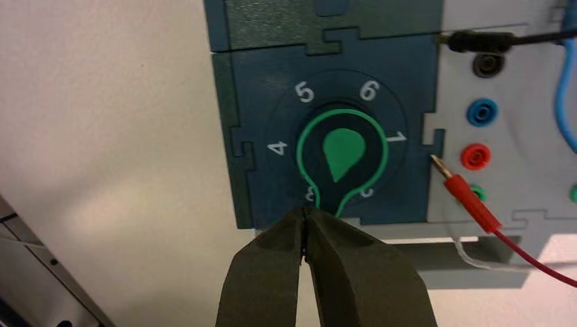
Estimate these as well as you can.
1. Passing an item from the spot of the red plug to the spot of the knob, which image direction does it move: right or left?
left
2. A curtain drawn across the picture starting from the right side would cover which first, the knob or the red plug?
the red plug
